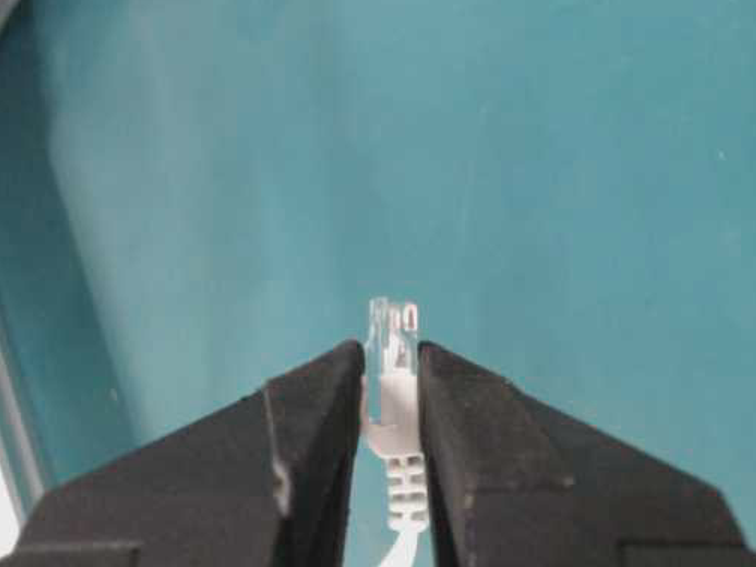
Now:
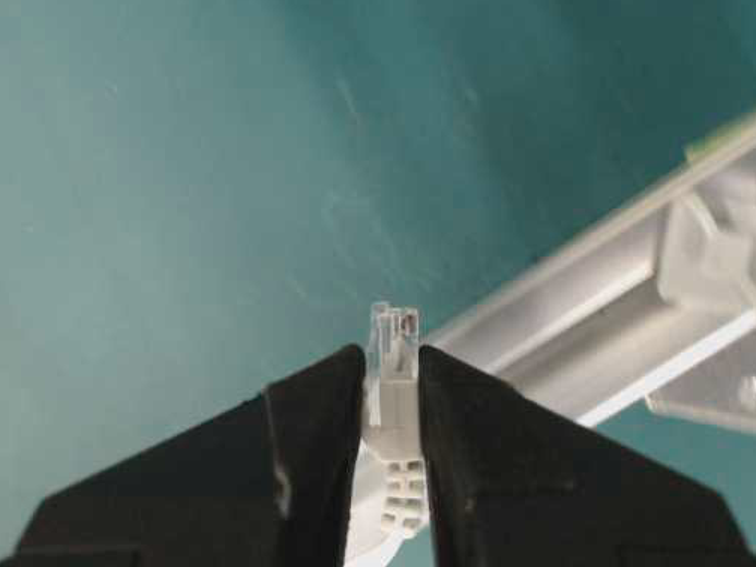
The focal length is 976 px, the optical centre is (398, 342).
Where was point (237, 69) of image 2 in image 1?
out of view
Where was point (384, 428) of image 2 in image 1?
moved
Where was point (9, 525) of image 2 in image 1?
out of view
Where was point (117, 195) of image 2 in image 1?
out of view
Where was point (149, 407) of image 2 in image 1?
out of view
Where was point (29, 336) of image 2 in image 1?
out of view
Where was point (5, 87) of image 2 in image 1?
out of view
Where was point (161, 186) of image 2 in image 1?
out of view
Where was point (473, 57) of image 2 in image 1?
out of view
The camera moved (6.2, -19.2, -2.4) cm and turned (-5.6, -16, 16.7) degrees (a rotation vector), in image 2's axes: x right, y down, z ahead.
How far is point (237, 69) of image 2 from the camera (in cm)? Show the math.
Same point in image 1: out of view, so can't triangulate
Depth ≈ 22.0 cm
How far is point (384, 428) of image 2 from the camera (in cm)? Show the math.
Same point in image 1: it moved, so can't triangulate
Depth ≈ 15.8 cm
